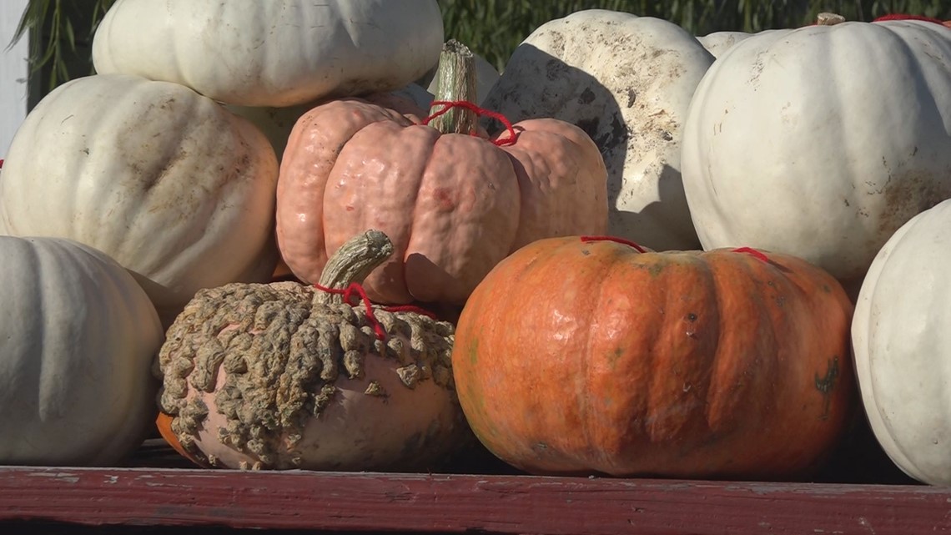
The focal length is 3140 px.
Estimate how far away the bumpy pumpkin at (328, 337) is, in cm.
280.6
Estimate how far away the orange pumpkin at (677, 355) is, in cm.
272.5
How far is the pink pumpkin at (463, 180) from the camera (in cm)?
298.3
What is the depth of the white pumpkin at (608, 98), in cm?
326.2
